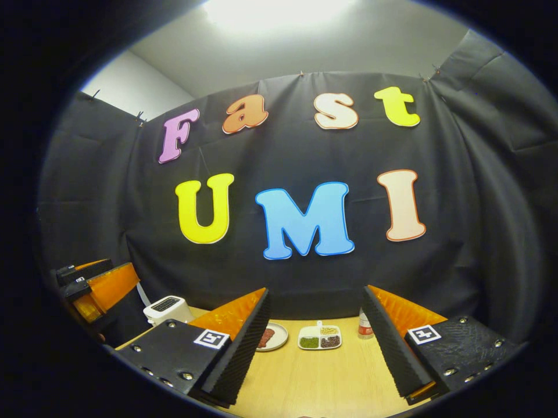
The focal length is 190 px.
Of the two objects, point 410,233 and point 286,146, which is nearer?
point 410,233

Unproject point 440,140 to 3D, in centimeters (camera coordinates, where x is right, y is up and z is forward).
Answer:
(66.7, 35.2, 52.3)

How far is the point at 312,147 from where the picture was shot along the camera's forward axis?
26.82 inches

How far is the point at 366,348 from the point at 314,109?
3.490 ft

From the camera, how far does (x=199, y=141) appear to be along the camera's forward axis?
0.826m

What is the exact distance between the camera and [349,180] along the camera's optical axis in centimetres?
64.1

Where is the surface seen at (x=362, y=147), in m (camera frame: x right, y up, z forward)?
(0.312, 0.274, 0.633)

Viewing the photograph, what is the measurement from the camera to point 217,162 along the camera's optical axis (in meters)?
0.783

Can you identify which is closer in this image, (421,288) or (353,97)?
(421,288)

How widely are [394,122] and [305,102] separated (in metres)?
0.405

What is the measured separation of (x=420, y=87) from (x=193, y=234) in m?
1.401

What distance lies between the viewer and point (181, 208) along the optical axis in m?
0.810

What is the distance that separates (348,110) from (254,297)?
32.44 inches

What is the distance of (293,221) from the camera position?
26.79 inches

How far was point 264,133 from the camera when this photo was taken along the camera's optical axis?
0.734 meters

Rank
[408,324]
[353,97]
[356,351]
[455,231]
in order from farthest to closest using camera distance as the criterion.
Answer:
[353,97], [455,231], [356,351], [408,324]

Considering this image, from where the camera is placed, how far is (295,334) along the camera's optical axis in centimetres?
56.8
